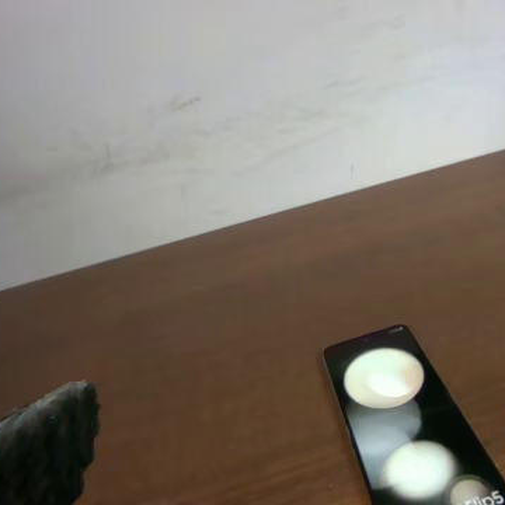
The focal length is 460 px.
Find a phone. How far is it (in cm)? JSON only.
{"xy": [425, 465], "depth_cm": 25.9}
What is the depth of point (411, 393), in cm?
30.4
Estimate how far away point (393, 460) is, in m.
0.265
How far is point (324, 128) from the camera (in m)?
0.584
